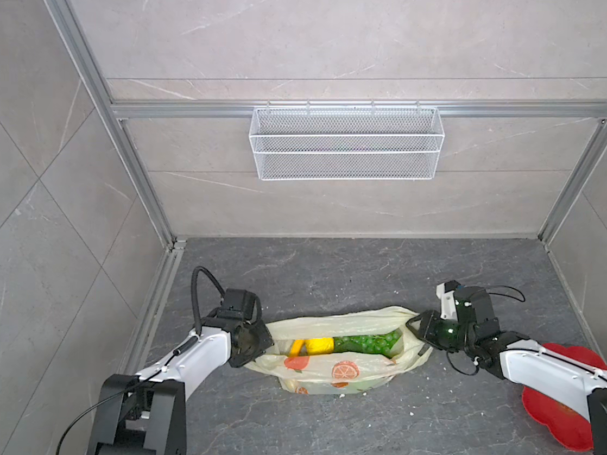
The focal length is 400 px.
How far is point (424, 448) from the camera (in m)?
0.840
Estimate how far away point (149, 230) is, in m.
1.193
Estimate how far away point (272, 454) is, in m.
0.833
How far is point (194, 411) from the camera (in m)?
0.886
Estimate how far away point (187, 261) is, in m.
1.181
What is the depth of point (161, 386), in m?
0.468
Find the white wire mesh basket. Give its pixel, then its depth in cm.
(375, 147), 90.2 cm
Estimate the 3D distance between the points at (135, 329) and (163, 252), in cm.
28.1
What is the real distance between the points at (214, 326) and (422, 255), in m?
0.719
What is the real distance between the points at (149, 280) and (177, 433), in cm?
82.1
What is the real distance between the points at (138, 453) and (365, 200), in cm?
88.5
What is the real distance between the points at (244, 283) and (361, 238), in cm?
38.3
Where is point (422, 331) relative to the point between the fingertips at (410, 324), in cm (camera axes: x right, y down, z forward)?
0.7, -0.1, -10.5
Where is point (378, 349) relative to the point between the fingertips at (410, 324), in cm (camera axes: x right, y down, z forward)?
-6.8, 6.7, 4.8
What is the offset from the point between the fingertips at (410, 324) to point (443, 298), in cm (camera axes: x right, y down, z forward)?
6.0, -6.4, -6.1
